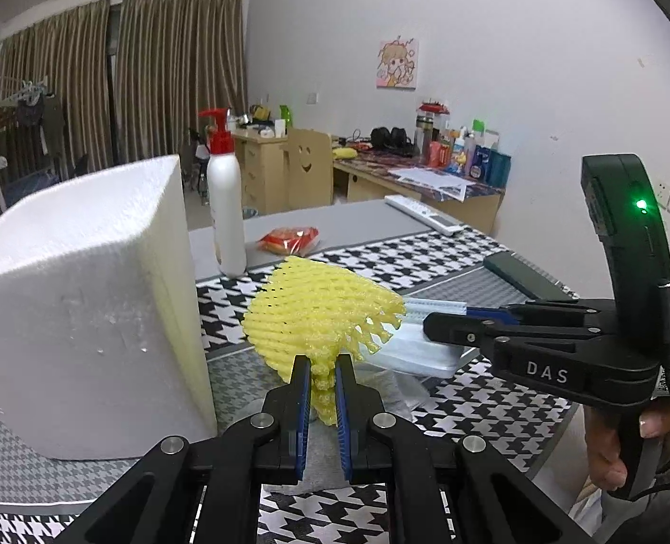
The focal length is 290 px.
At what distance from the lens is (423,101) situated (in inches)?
49.38

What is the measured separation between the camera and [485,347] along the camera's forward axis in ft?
0.457

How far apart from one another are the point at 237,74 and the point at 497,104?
324.7 centimetres

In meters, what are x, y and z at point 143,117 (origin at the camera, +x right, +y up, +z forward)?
(-2.195, 1.859, 2.536)

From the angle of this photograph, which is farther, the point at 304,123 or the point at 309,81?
the point at 304,123

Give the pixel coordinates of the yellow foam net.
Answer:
(319,312)

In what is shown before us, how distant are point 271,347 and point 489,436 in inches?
7.39

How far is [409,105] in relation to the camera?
1.335 metres

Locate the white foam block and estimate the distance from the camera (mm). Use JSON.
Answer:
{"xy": [76, 308], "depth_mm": 81}

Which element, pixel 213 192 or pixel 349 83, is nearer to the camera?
pixel 213 192

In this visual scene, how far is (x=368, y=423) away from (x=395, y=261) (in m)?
0.350

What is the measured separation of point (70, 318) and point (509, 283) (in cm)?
48.5

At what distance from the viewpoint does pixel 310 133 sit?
3.570ft

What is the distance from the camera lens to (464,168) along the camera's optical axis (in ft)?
3.569

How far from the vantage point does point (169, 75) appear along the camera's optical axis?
246.5 centimetres

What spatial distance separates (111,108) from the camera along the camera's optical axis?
7.571ft

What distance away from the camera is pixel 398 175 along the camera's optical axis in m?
0.899

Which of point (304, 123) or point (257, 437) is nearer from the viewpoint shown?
point (257, 437)

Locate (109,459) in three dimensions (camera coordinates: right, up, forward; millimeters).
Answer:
(-163, -134, 131)
